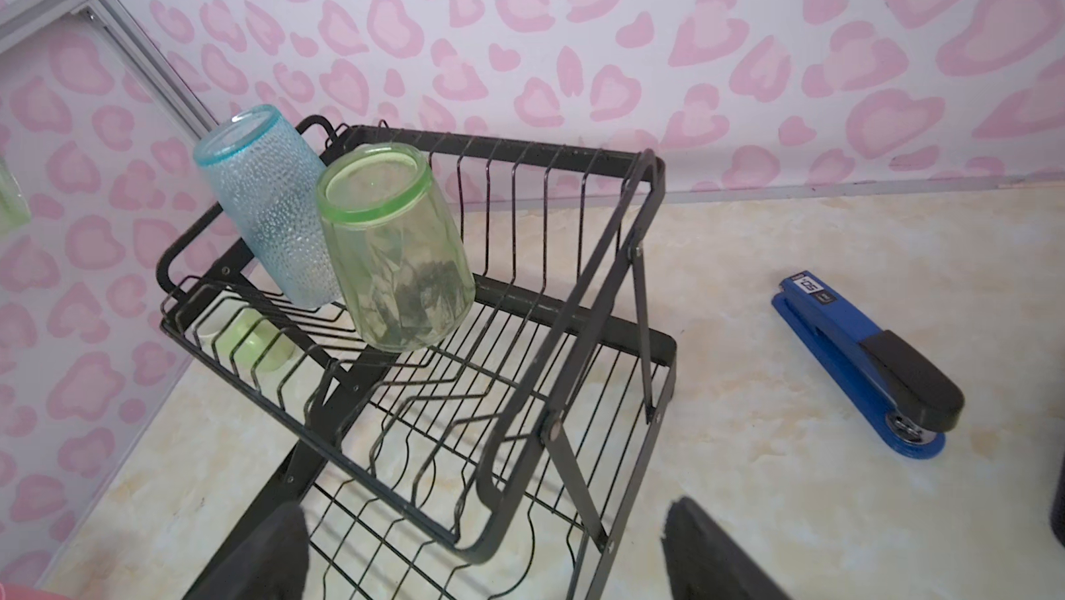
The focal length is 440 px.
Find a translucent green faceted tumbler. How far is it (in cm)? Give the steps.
Location: (399, 259)
Endpoints: (333, 267), (455, 225)
Apparent span = sqrt((455 - 333)**2 + (267 - 225)**2) = 129 px
True span ~ 6.9 cm
Distance = focal length * true span / apparent span = 440 * 6.9 / 129 = 23.5 cm
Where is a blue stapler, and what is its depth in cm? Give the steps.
Location: (901, 391)
Endpoints: (841, 388), (891, 331)
Apparent span = sqrt((891 - 841)**2 + (388 - 331)**2) = 76 px
True span ~ 5.7 cm
Distance = focal length * true span / apparent span = 440 * 5.7 / 76 = 33.0 cm
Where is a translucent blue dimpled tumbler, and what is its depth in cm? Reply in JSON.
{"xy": [262, 167], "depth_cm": 26.5}
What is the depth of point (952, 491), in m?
0.307
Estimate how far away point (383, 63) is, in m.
0.563
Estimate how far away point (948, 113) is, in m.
0.420
